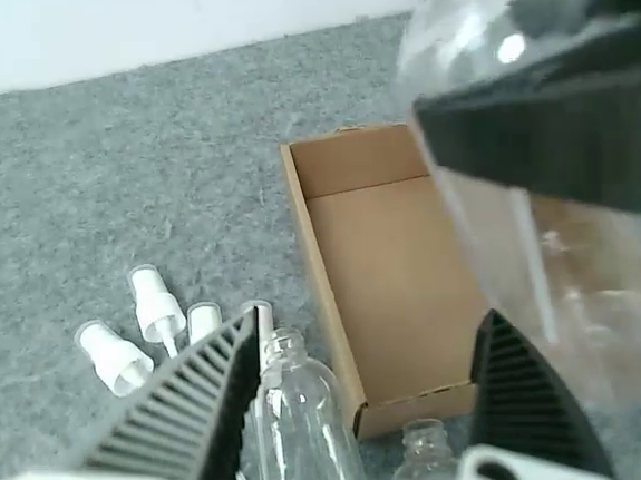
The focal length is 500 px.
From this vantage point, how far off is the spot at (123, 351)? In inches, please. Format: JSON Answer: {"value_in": 10}
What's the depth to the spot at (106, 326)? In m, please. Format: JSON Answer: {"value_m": 0.28}
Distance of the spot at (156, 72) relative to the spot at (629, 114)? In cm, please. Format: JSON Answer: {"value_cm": 45}
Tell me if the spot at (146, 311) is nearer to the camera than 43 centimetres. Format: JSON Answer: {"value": true}
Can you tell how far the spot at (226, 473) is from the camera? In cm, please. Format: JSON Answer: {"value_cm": 9}
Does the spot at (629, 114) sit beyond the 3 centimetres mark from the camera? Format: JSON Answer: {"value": true}
